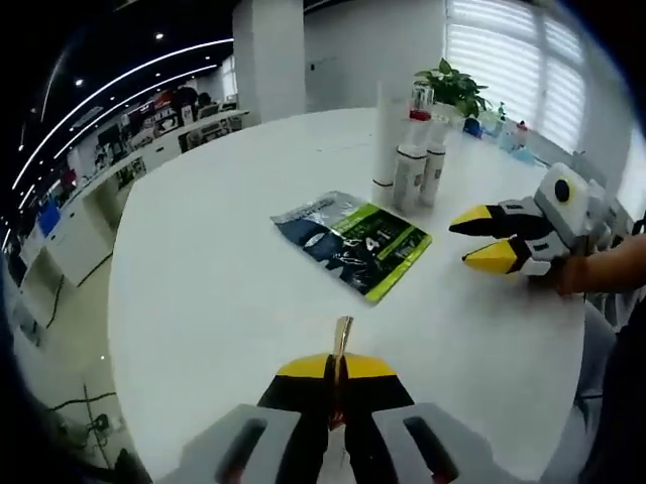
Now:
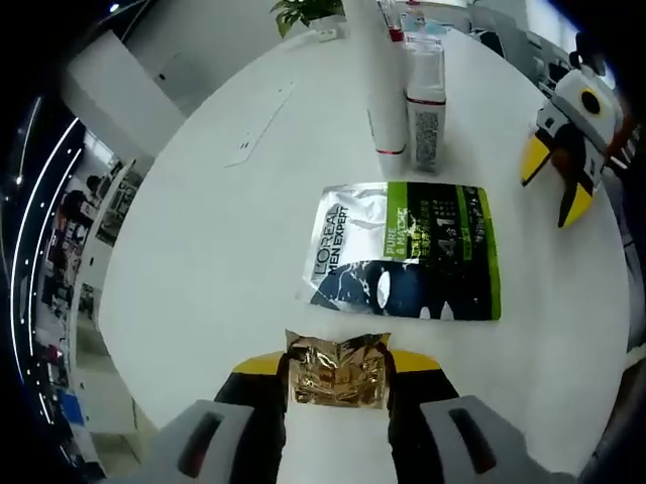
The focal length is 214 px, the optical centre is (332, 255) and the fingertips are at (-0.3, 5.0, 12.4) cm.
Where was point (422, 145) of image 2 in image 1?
[398, 186]
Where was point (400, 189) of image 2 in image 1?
[371, 209]
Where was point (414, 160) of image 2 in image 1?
[392, 197]
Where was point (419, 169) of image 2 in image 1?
[394, 206]
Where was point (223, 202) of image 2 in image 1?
[281, 166]
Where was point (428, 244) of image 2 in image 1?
[360, 236]
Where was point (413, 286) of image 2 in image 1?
[329, 248]
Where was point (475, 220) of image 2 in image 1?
[406, 245]
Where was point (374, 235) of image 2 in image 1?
[335, 218]
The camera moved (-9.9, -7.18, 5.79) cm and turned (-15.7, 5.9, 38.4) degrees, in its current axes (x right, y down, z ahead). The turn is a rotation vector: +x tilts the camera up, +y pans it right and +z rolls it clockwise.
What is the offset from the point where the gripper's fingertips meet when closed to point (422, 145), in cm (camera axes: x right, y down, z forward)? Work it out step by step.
Same point in image 1: (398, 186)
Lens distortion: too large to triangulate
Depth by eye ~ 13.8 cm
Right of the camera ~ 6.9 cm
Down from the camera ~ -8.5 cm
From the fingertips = (right, down, depth) - fingertips = (6.9, -8.5, 13.8) - (-0.3, 5.0, 12.4) = (7.2, -13.5, 1.4) cm
Between the fingers? no
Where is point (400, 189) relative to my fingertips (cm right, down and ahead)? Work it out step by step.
Same point in image 1: (371, 209)
Lens distortion: small
Corrected for the turn = (371, 209) rotated by (15.7, -5.9, -38.4) degrees = (292, 138)
Disparity in x = 292 - 400 = -108 px
Pixels from centre = 292 - 332 = -40 px
Depth = (focal length * move right - pixels from centre * move ahead) / disparity = (214 * (-9.9) - (-40) * 5.79) / (-108) = (-2118.6 - (-231.6)) / (-108) = -1887 / (-108) = 17.5 cm
Right of the camera ~ 6.0 cm
Down from the camera ~ -5.9 cm
From the fingertips = (right, down, depth) - fingertips = (6.0, -5.9, 17.5) - (-0.3, 5.0, 12.4) = (6.3, -10.9, 5.1) cm
Between the fingers? no
